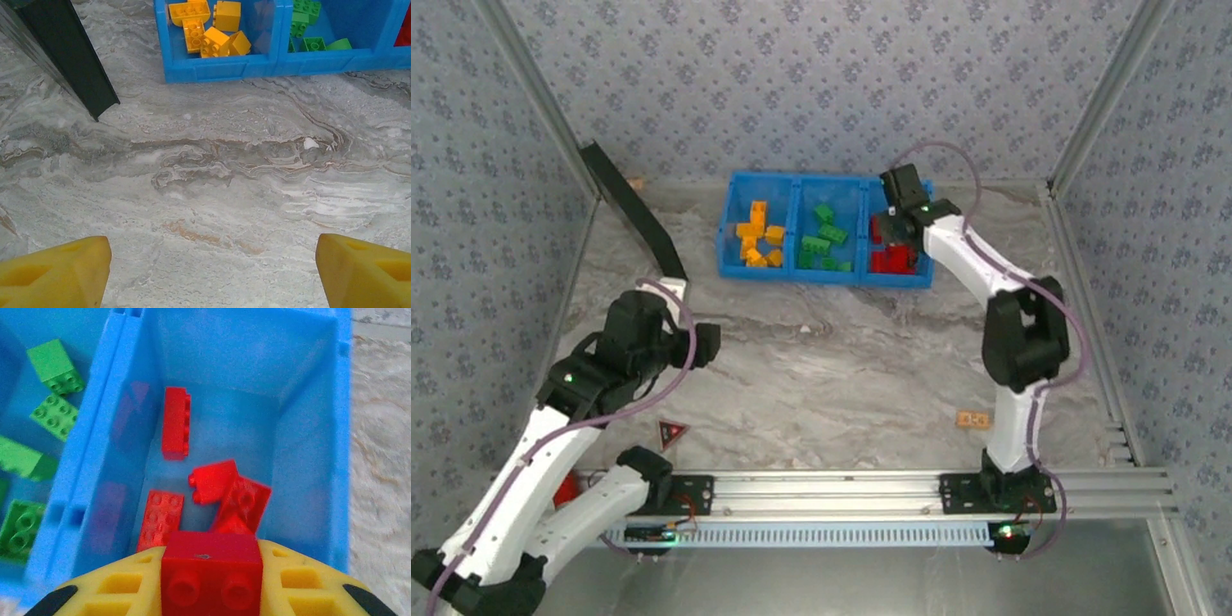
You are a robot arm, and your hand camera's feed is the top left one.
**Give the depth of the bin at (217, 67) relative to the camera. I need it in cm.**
It's roughly 33.7 centimeters from the lens.

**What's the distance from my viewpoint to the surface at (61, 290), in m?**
Roughly 0.065 meters from the viewpoint.

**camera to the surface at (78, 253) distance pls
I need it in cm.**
Around 7.5 centimeters.

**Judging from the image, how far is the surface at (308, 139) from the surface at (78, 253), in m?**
They're about 0.344 meters apart.

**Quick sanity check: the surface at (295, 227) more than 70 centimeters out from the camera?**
no

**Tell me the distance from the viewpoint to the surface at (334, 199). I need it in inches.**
I'd estimate 13.0 inches.

